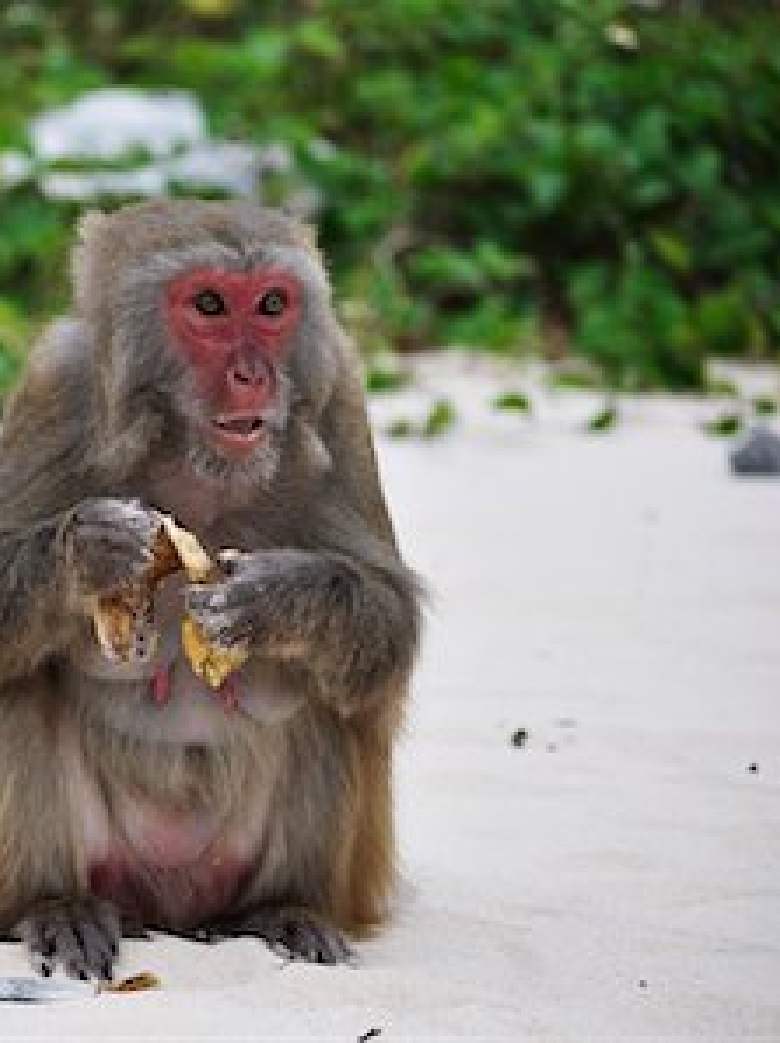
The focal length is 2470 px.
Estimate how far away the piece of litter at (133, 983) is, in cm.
423.8
